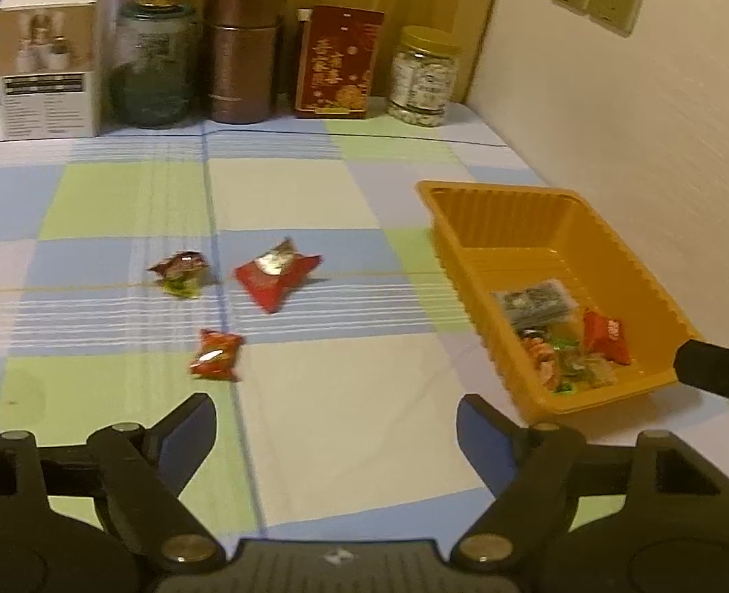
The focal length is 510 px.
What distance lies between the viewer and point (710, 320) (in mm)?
458

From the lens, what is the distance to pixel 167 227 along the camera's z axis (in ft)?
1.556

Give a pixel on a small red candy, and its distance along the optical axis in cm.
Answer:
[217,354], 35.7 cm

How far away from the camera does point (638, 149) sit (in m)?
0.532

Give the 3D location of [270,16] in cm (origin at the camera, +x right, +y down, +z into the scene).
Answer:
(-11.8, -36.1, 58.1)

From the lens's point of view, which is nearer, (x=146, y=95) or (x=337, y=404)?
(x=337, y=404)

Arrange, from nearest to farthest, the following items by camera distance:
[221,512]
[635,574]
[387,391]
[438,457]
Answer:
[635,574] → [221,512] → [438,457] → [387,391]

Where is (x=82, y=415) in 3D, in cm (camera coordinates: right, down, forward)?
(-19.2, 8.4, 30.6)

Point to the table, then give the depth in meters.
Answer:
[365,475], 0.324 meters

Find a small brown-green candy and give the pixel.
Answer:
(178, 272)

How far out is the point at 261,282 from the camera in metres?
0.416

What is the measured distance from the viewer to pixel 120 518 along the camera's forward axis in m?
0.068

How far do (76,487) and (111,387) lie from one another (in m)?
0.278

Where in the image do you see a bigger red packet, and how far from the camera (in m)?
[277, 274], 0.414 m

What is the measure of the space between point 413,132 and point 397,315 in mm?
391

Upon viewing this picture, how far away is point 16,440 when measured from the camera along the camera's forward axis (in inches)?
3.14

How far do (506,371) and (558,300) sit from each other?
0.281ft

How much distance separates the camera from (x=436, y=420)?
0.367m

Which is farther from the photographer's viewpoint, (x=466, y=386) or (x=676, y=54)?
(x=676, y=54)

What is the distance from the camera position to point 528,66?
69.8cm

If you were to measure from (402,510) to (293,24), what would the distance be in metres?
0.652
